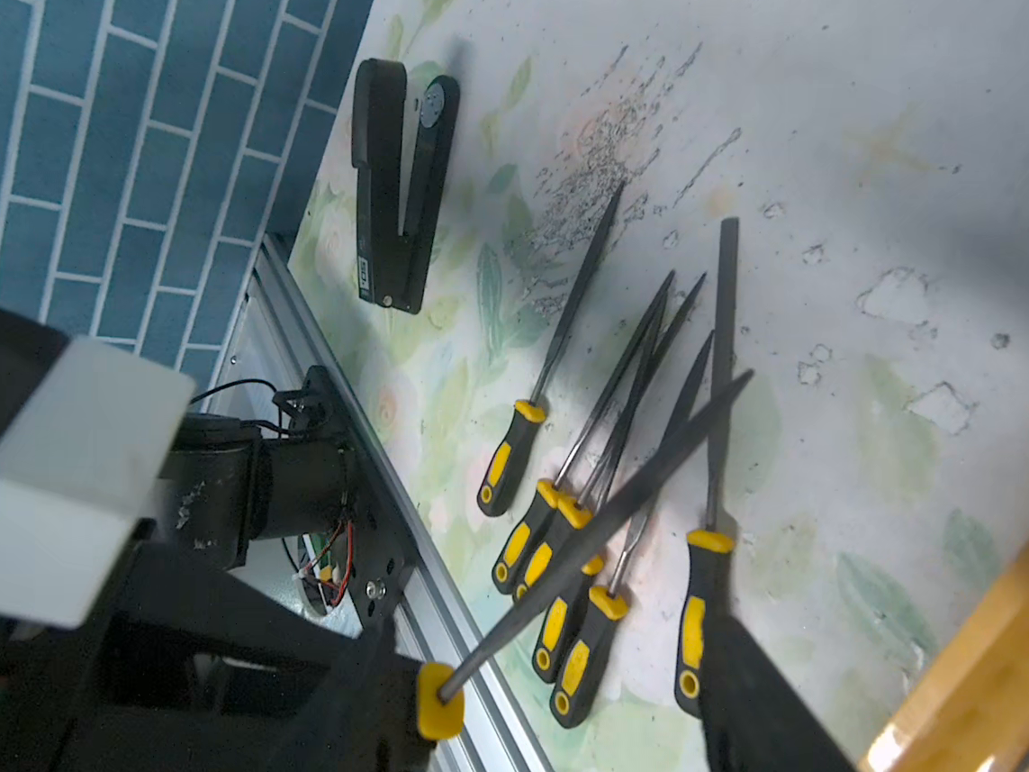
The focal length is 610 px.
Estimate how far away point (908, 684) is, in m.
0.186
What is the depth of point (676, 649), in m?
0.244
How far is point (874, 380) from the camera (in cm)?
20.4
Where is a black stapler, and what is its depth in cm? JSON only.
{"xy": [395, 231], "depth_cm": 39.8}
